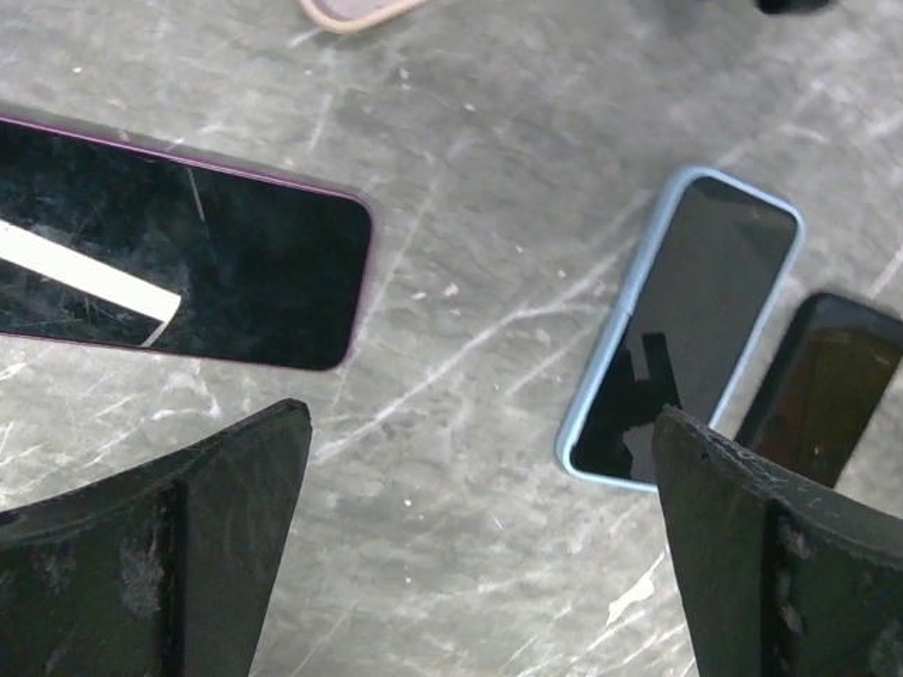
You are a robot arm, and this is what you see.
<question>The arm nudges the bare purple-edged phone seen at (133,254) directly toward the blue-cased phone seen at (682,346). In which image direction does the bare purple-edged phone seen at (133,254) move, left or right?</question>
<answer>right</answer>
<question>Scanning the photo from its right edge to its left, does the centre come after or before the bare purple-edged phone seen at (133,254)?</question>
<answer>before</answer>
